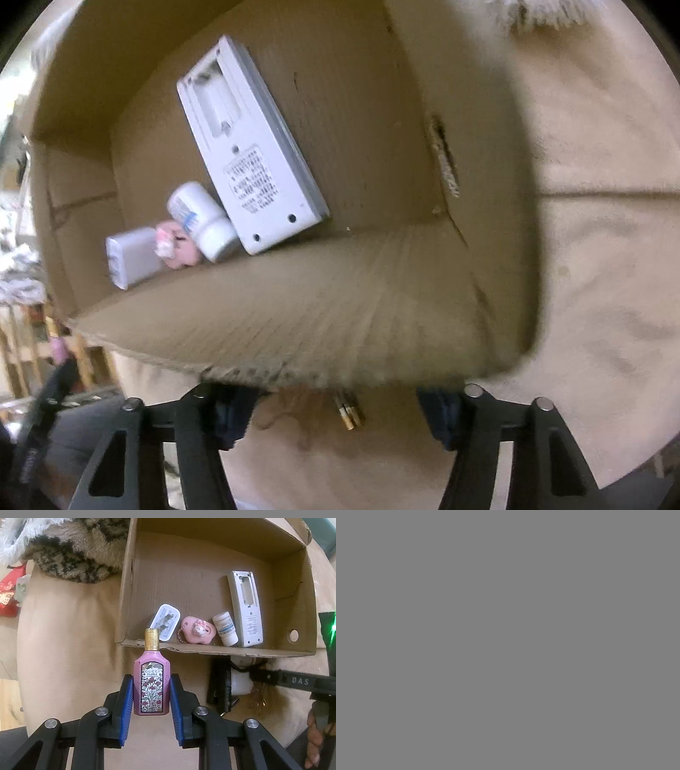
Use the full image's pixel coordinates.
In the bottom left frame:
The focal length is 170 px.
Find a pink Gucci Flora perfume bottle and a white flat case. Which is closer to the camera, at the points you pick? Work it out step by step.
Pink Gucci Flora perfume bottle: at (152, 686), depth ≈ 10.3 cm
White flat case: at (166, 623), depth ≈ 19.7 cm
Comparison: 10.3 < 19.7
Closer: pink Gucci Flora perfume bottle
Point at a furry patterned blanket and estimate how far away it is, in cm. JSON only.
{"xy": [76, 537], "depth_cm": 19.8}
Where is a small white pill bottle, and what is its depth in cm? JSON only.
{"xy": [225, 628], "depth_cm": 22.3}
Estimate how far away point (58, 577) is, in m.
0.246
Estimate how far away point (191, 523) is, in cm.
20.5
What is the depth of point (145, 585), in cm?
23.6
